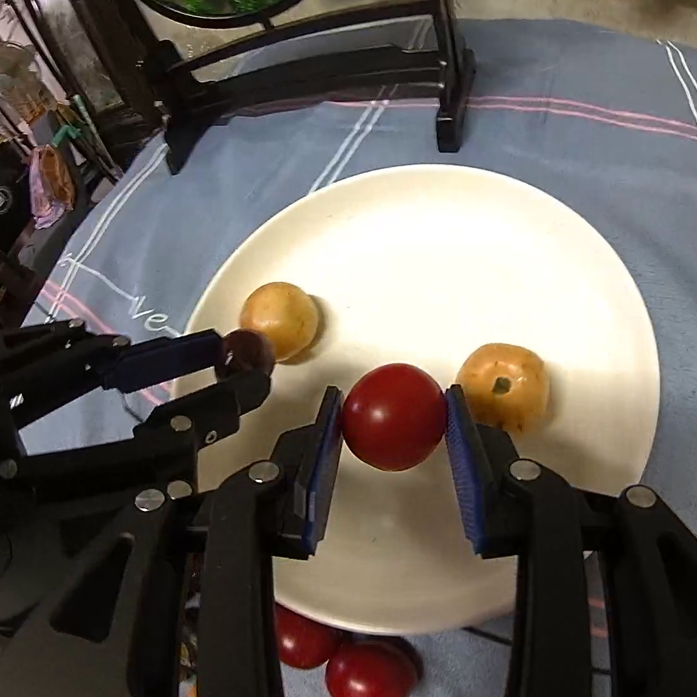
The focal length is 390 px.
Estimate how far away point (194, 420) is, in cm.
11.3
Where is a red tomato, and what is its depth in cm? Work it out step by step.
Location: (395, 409)
Edge pixels: (348, 393), (439, 439)
Size in pixels = sqrt((439 - 348)**2 + (439 - 393)**2) = 102 px
Actual size ~ 2.9 cm
Depth = focal length * actual size / size in pixels = 390 * 2.9 / 102 = 11.1 cm
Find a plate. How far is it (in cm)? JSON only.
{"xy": [427, 263], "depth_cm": 23.1}
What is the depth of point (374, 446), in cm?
10.2
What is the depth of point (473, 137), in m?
0.295
